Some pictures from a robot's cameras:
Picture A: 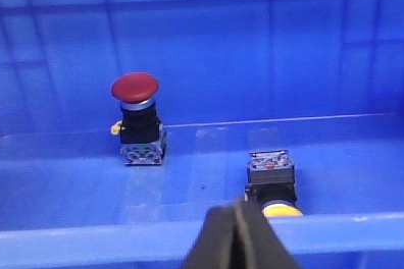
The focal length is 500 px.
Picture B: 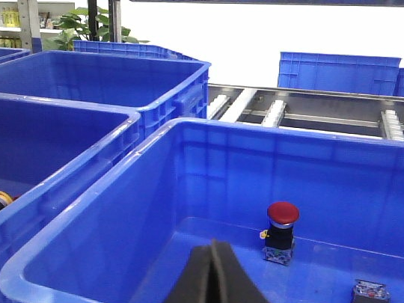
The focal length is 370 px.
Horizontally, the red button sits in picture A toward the left.
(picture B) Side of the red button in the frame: right.
